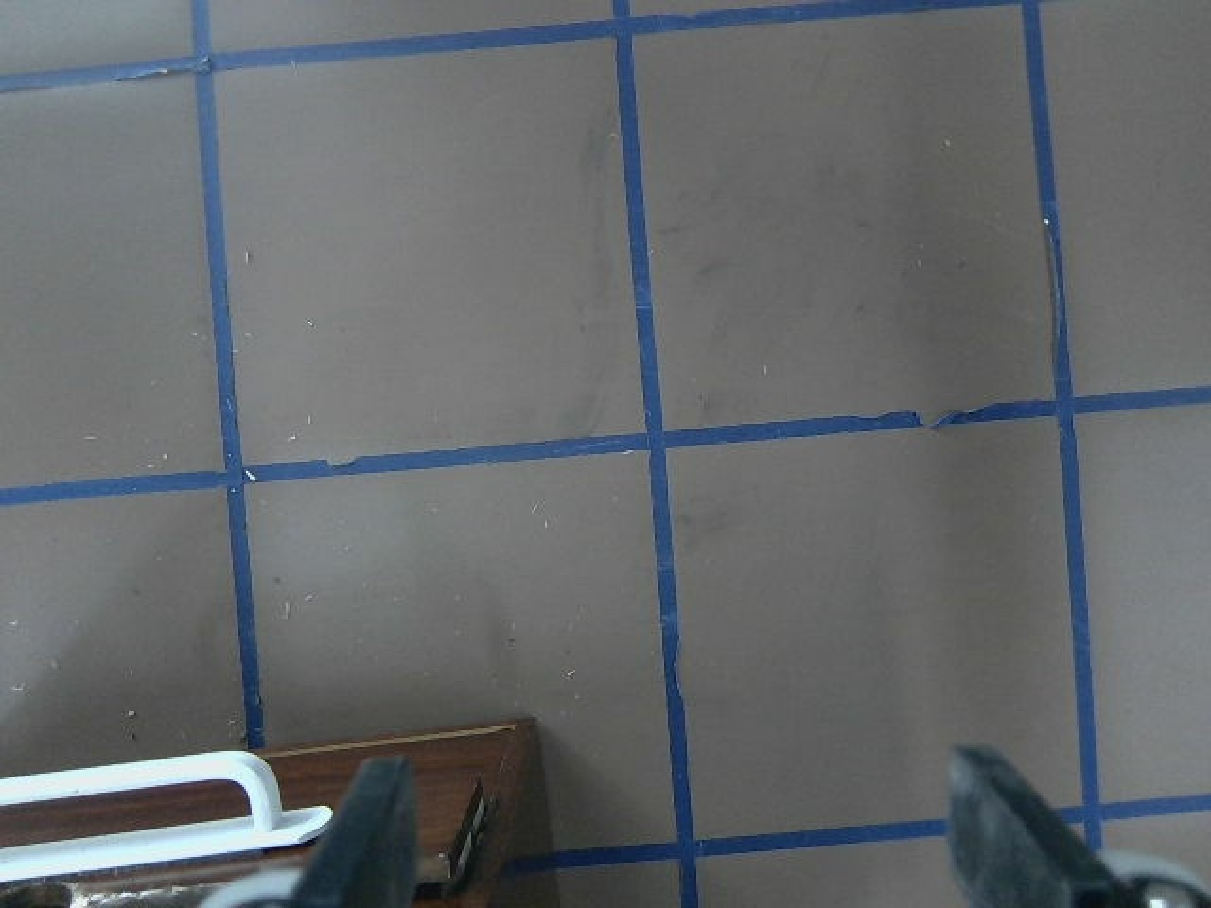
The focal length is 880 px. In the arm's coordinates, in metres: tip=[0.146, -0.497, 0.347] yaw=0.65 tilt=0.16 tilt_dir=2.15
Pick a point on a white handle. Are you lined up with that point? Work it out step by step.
White handle: at (271, 827)
Going straight down, the gripper lands at: (630, 588)
Gap right in the picture ≈ -0.159 m
Gap up in the picture ≈ -0.087 m
Picture right, in the arm's axes = (cos(yaw), sin(yaw)) = (cos(0.65), sin(0.65)) = (0.796, 0.605)
Picture up, in the arm's axes = (-sin(yaw), cos(yaw)) = (-0.605, 0.796)
Move = gap right × picture right + gap up × picture up = -0.159 × (0.796, 0.605) + (-0.087) × (-0.605, 0.796) = (-0.074, -0.165) m
Goal = tip + move = (0.146, -0.497) + (-0.074, -0.165) = (0.072, -0.662) m
Distance to move = √((-0.074)² + (-0.165)²) = 0.181 m
Lined up (within 0.02 m)? 0.181 ≥ 0.02, so no
